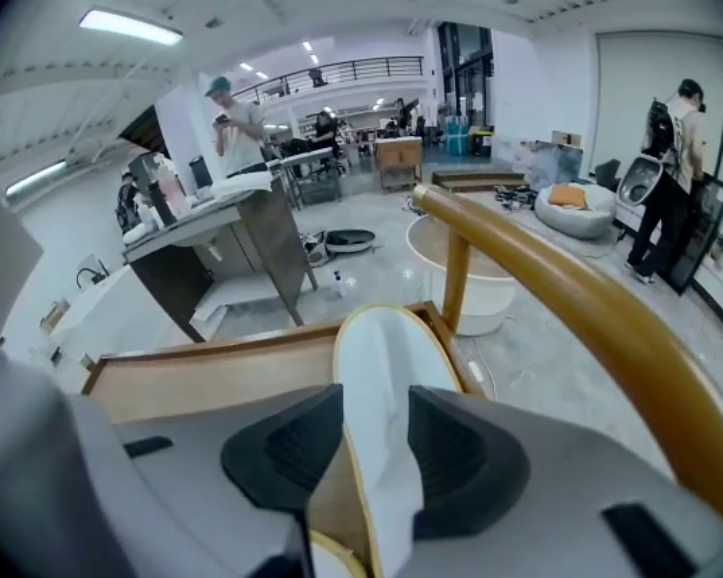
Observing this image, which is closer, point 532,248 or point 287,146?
point 532,248

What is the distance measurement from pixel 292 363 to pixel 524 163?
13.161 feet

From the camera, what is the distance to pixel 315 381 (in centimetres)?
19.4

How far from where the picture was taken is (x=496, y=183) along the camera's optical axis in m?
2.37

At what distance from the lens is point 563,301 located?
0.06 metres

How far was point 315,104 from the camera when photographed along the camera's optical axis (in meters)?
4.31

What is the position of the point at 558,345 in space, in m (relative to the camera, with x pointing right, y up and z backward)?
(0.954, -0.280, -0.719)

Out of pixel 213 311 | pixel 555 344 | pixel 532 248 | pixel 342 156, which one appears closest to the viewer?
pixel 532 248

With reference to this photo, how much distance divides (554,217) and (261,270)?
2.60m

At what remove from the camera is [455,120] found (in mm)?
3278

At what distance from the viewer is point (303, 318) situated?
3.915ft

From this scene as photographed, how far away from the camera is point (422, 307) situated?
0.23m

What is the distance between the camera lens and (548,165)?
6.028 feet

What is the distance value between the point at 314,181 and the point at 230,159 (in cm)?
185.2

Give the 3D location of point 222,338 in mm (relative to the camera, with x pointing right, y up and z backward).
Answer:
(-910, -323, -1180)

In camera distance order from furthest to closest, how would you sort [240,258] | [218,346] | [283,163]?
[283,163], [240,258], [218,346]

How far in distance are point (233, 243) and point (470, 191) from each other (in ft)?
9.20

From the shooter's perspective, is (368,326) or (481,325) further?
(481,325)

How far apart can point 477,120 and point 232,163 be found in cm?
528.1

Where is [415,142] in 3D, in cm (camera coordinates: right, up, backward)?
(69.2, 196.7, -230.3)

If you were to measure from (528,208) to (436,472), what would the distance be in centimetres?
279.4

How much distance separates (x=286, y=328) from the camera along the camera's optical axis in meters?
1.16

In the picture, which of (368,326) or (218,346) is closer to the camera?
(368,326)
